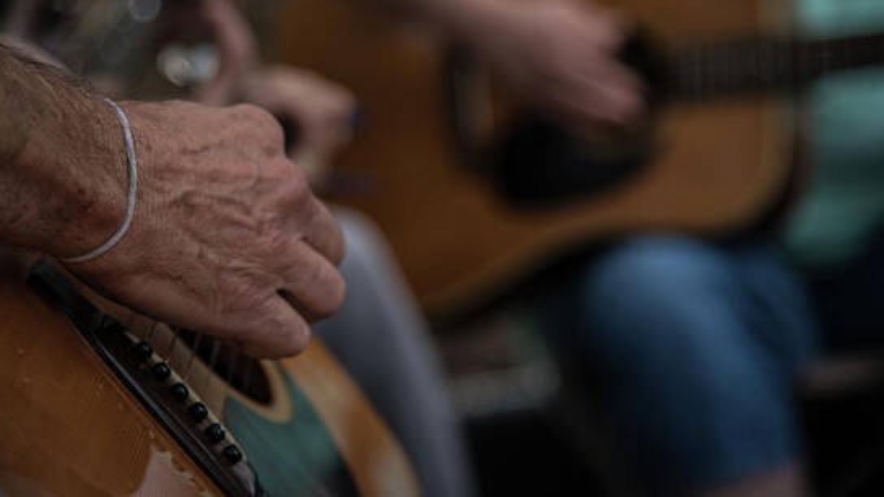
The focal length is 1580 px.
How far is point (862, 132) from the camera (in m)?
1.31
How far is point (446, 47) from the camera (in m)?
1.49
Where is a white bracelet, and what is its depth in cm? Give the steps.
Pixel: (130, 189)
Edges: (104, 252), (124, 112)
Span in the image = sqrt((124 - 104)^2 + (252 - 112)^2) = 141 px
Actual span ≈ 6.6 cm
Depth = focal length * actual span / span in the image = 1580 * 6.6 / 141 = 74.0 cm
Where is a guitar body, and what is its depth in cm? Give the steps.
Pixel: (459, 202)
Edges: (342, 158), (780, 99)
Span in the image = sqrt((780 - 342)^2 + (158 - 99)^2) = 442 px
Actual span ≈ 39.3 cm
Depth = focal length * actual span / span in the image = 1580 * 39.3 / 442 = 140.5 cm
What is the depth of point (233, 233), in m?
0.78
